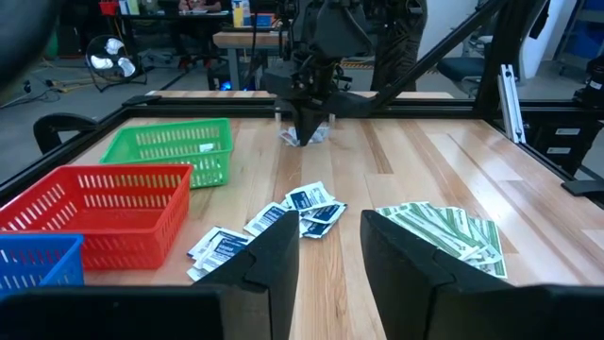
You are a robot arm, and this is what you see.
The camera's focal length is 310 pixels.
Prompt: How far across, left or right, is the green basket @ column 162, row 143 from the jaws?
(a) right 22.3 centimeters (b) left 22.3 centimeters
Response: b

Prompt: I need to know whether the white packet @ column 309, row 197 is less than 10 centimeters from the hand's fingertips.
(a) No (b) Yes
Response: a

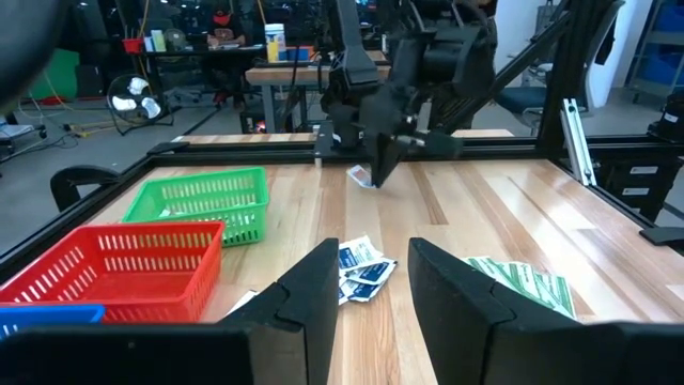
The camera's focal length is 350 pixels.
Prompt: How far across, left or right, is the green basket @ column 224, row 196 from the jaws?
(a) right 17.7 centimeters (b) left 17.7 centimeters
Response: b

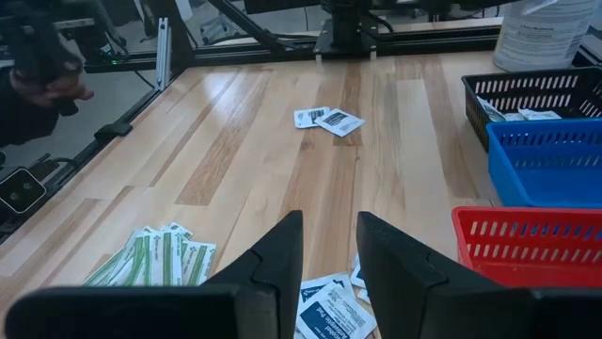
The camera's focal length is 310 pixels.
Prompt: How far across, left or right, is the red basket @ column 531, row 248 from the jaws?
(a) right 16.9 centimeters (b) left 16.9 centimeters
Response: a

